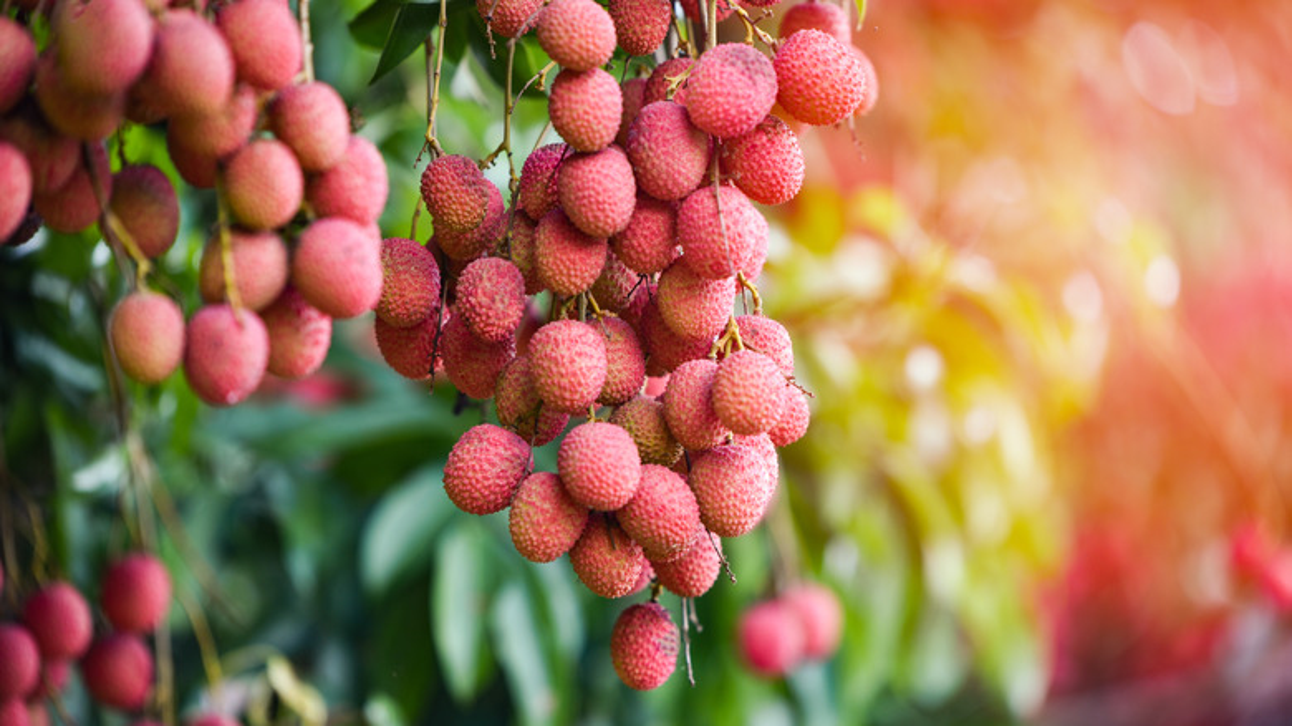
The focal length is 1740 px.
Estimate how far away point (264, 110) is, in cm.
63.7
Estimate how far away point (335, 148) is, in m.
0.629
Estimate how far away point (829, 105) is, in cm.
69.4
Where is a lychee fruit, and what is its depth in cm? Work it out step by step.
Position in the image: (338, 267)
Edge pixels: (318, 219), (356, 314)
Apparent span = √((356 - 318)² + (314 - 219)²) = 102 px
True span ≈ 3.6 cm
Distance = focal length × true span / apparent span = 1740 × 3.6 / 102 = 61.4 cm
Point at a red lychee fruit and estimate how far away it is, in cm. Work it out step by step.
Position in the image: (226, 353)
Edge pixels: (221, 405), (229, 307)
Apparent span = √((229 - 221)² + (405 - 307)²) = 98 px
True span ≈ 3.5 cm
Distance = focal length × true span / apparent span = 1740 × 3.5 / 98 = 62.1 cm
